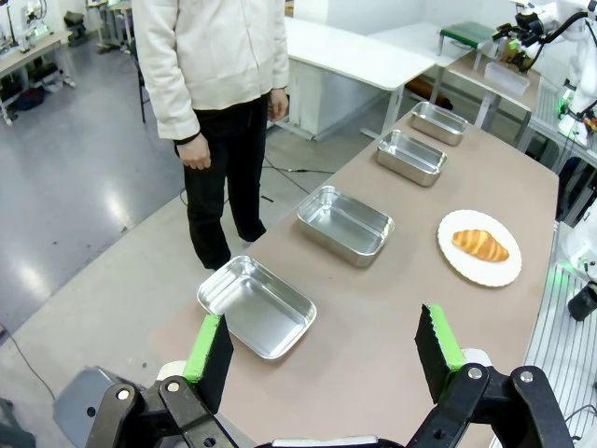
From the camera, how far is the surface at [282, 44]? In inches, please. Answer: Its depth is about 37.1 inches.
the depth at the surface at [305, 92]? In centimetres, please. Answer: Close to 224.2 centimetres.
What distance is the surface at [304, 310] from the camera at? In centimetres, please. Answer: It's 55.9 centimetres away.
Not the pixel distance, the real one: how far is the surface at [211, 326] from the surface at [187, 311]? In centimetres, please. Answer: Straight line: 49.5 centimetres.
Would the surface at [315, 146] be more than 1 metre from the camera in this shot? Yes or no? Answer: Yes.
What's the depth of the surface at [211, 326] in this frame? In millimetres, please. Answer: The depth is 126 millimetres.
